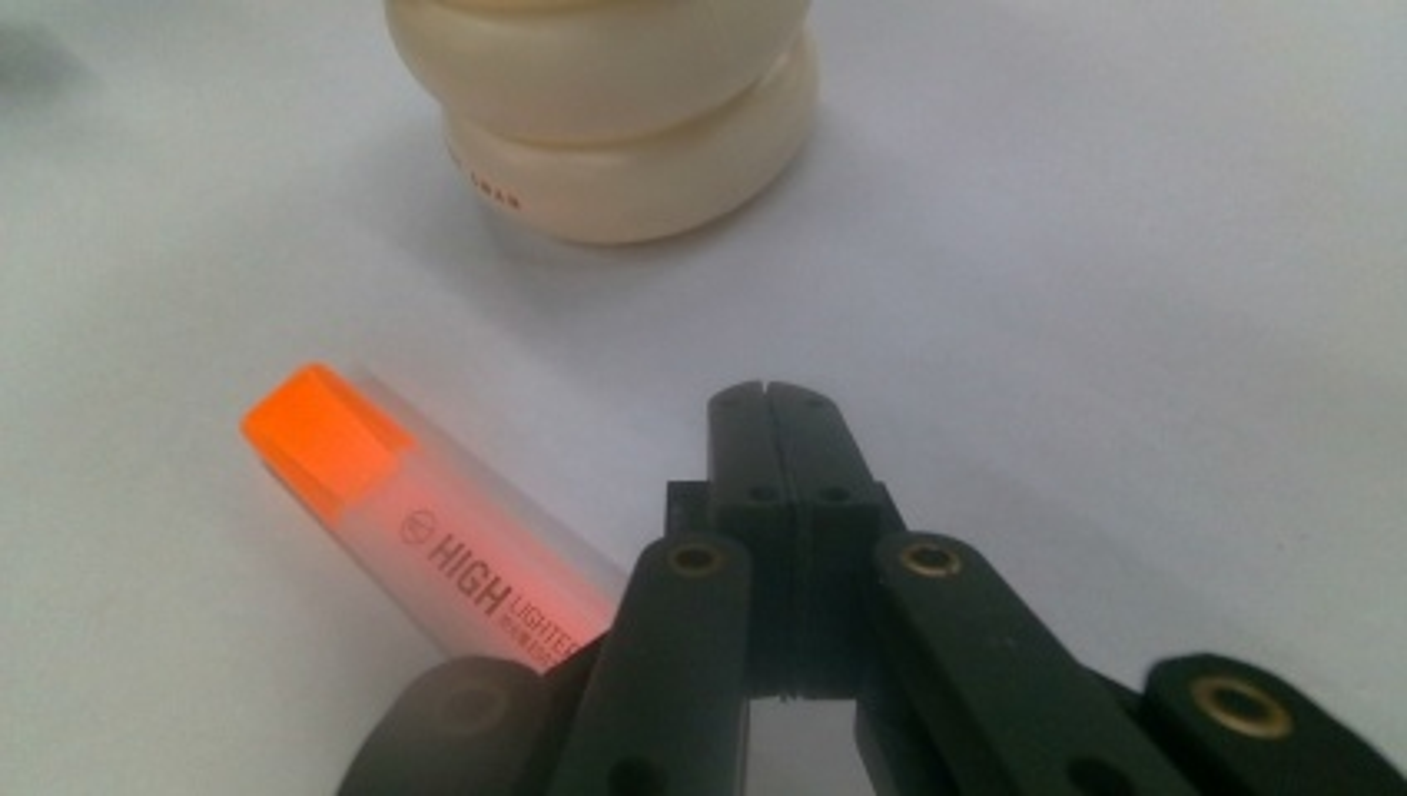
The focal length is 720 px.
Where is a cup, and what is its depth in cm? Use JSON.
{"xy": [612, 114], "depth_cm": 15.1}
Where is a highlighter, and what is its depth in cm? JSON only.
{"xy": [413, 512], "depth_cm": 14.1}
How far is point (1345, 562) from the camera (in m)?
0.129
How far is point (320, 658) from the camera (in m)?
0.142
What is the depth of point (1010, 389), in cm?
15.5
